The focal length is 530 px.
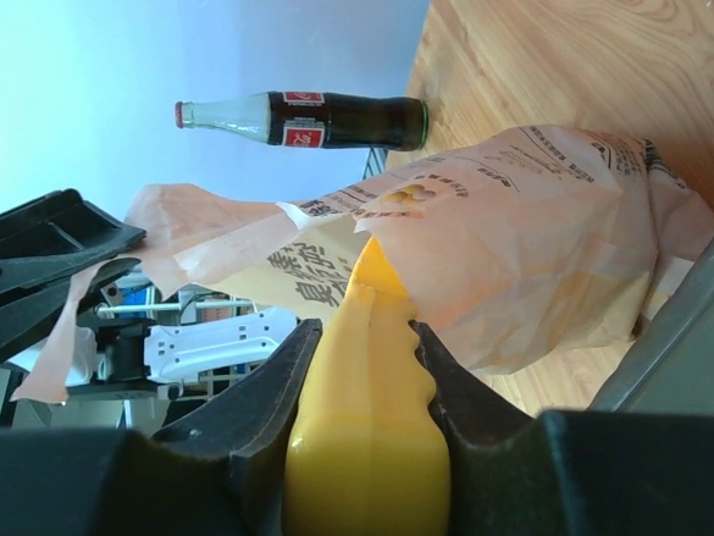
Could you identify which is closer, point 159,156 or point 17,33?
point 17,33

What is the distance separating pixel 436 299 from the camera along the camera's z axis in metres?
0.176

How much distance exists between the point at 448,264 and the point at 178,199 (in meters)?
0.178

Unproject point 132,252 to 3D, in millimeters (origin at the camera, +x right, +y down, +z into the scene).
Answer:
(-114, -8, 268)

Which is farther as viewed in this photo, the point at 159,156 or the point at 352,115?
the point at 159,156

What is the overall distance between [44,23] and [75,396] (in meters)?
0.426

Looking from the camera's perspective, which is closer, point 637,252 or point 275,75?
point 637,252

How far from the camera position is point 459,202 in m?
0.200

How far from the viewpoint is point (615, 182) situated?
23.3 cm

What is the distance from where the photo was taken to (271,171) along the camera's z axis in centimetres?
81.6

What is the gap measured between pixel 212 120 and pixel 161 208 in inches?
12.62

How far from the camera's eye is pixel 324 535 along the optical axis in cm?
7.3

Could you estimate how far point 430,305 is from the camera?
174mm

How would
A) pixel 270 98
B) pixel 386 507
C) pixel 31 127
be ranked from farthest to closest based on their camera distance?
pixel 31 127, pixel 270 98, pixel 386 507

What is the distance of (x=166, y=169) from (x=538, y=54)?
22.17 inches

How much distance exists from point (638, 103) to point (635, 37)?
4.1 centimetres

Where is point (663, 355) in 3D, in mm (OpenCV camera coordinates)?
(109, 31, 183)

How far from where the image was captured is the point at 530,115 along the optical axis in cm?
42.1

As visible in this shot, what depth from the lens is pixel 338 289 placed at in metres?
0.227

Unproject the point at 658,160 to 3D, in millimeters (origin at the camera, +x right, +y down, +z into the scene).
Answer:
(155, -55, 265)

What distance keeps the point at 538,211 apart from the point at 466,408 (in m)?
0.145

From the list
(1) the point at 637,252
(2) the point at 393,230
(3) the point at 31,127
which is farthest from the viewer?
(3) the point at 31,127

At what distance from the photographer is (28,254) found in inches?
11.30
